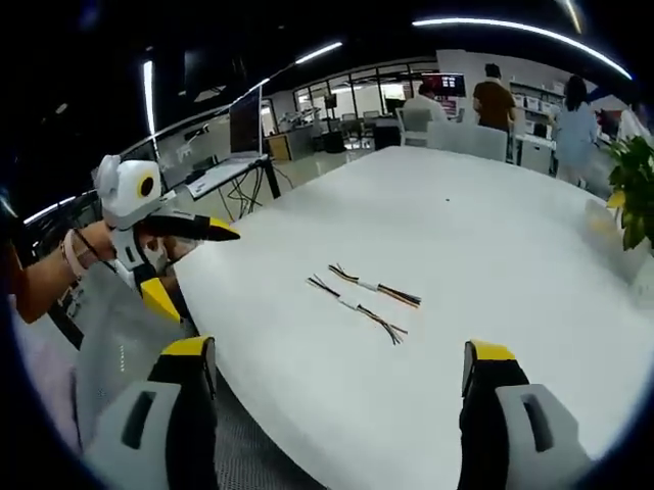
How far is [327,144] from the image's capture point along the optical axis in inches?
175.96

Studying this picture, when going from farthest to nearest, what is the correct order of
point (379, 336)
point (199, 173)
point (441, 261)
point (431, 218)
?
point (199, 173) > point (431, 218) > point (441, 261) > point (379, 336)

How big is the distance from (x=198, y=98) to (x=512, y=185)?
6.258 meters

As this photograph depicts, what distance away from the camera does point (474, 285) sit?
0.901 ft

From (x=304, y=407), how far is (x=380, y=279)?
21.7cm

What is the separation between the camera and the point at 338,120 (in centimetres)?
467.2

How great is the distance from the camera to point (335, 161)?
3821 millimetres

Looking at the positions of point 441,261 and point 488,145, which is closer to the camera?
point 441,261

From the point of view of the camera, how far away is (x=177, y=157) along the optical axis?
4.151m

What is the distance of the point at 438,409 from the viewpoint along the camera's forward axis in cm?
15.5

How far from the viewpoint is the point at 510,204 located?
0.431m

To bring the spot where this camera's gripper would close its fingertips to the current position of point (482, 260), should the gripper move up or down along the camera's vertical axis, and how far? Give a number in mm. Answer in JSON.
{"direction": "up", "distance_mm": 34}

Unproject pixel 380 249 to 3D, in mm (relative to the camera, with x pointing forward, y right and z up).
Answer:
(387, 85, -2)

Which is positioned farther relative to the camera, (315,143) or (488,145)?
(315,143)

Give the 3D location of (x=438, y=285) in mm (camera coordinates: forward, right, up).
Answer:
(292, 157, -55)

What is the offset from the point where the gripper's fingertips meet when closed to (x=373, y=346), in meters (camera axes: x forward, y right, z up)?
(0.112, 0.037, -0.064)

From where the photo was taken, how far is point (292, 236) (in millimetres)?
484

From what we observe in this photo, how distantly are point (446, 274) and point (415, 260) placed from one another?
0.059 meters

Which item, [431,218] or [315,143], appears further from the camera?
[315,143]

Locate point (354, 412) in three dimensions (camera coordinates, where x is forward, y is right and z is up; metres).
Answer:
(0.176, 0.021, -0.171)

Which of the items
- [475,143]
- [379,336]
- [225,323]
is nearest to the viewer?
[379,336]

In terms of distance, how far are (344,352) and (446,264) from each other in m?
0.215

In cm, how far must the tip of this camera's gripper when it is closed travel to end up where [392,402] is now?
12.7

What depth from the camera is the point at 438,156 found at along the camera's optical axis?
2.786ft

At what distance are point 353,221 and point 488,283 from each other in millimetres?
319

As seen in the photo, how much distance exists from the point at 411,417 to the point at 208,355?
19.8cm

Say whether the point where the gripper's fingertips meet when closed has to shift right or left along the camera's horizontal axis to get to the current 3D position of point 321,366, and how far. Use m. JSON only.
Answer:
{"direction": "left", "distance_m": 0.026}
